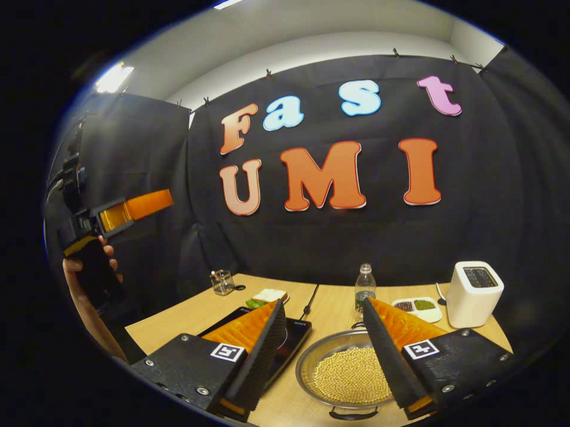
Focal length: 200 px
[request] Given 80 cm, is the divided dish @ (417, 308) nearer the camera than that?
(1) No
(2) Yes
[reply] (2) Yes
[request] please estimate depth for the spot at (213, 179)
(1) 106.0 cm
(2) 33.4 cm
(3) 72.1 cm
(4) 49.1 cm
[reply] (1) 106.0 cm
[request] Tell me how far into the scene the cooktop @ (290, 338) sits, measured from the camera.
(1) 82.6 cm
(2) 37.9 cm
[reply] (2) 37.9 cm
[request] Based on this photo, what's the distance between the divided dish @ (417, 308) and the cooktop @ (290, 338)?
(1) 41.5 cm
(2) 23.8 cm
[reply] (1) 41.5 cm
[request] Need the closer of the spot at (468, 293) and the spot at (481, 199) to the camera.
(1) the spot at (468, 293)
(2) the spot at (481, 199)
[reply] (1) the spot at (468, 293)
